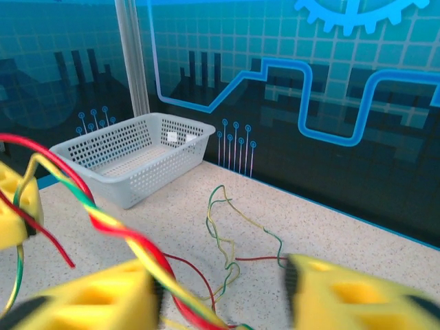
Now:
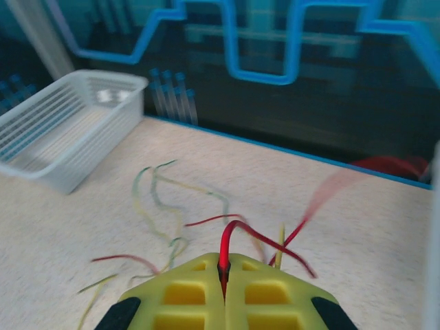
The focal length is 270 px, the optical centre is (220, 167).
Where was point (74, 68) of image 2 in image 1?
[150, 111]
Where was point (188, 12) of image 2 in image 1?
[270, 75]
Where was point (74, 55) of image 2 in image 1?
[159, 100]
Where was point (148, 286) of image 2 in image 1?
on the gripper
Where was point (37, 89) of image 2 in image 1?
[119, 120]
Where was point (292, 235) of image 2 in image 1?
hidden
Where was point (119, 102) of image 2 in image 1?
[183, 143]
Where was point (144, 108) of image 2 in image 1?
[204, 153]
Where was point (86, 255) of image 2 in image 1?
hidden
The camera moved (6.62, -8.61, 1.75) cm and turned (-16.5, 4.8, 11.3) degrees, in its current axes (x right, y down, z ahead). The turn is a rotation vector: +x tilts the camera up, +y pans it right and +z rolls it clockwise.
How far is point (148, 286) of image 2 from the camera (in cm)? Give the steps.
Same point in image 1: it moves with the camera, so can't triangulate
Estimated depth ≈ 6.9 cm
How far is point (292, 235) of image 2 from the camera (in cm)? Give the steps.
Same point in image 1: hidden, so can't triangulate
Estimated depth ≈ 44.3 cm
